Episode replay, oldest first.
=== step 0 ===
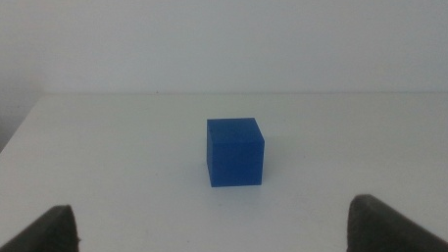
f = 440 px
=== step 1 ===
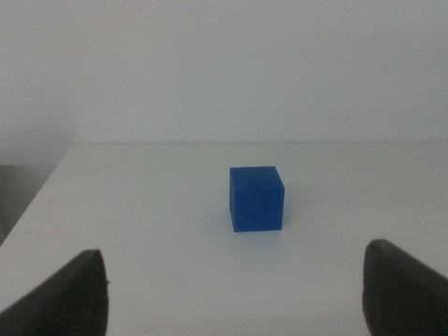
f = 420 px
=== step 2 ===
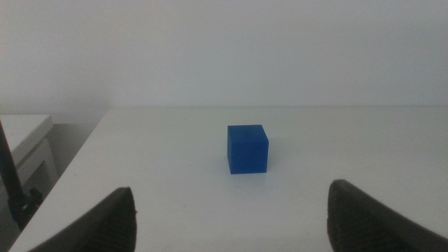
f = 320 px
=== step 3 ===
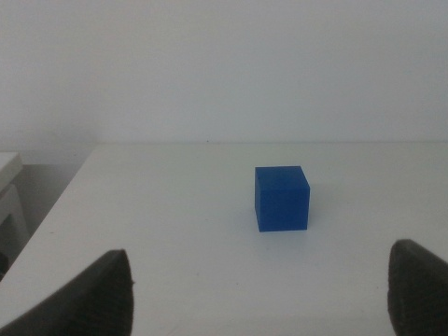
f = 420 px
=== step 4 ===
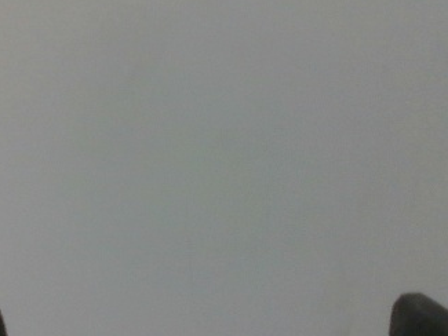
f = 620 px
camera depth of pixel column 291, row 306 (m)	0.294
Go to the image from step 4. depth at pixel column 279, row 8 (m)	0.299
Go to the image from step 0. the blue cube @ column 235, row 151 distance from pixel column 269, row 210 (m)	0.062
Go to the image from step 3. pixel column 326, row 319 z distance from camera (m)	0.325
